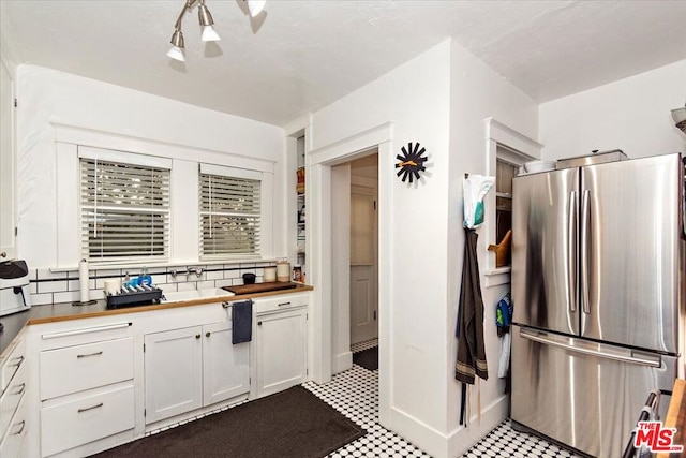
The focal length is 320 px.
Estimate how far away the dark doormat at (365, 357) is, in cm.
373.6
